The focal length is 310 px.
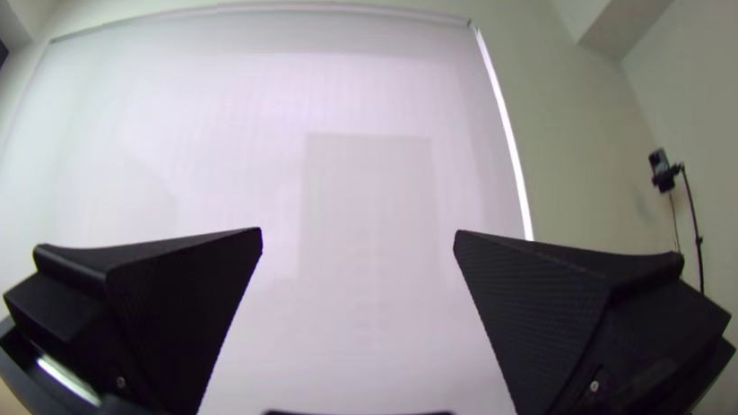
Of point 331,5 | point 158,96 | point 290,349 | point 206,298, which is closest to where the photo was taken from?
point 206,298

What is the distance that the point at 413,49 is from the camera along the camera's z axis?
33.06 inches

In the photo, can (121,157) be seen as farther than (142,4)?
No

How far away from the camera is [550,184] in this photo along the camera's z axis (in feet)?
2.590

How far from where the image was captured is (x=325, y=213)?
2.203ft

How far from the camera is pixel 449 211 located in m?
0.719

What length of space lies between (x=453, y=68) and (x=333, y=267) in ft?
2.199

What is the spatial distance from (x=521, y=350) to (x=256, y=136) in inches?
28.50

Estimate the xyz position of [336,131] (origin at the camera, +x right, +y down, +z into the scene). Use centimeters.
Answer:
(-7.8, -18.4, 72.8)

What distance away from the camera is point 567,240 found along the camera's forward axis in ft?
2.454

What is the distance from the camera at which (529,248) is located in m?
0.069

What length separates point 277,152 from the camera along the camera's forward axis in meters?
0.689

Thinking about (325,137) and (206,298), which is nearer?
(206,298)

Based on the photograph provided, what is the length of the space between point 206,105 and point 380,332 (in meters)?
0.694

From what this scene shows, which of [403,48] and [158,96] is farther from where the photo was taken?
[403,48]

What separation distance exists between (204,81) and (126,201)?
389 mm

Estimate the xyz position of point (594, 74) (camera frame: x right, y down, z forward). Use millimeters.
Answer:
(994, -524, 977)

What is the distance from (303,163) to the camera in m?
0.693

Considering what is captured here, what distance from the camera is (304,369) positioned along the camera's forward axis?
0.575m

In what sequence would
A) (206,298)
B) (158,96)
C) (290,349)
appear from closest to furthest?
(206,298), (290,349), (158,96)

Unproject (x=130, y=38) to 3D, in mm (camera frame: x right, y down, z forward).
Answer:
(-836, -547, 707)

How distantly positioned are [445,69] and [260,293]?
0.786 meters

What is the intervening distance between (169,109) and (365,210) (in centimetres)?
58.5
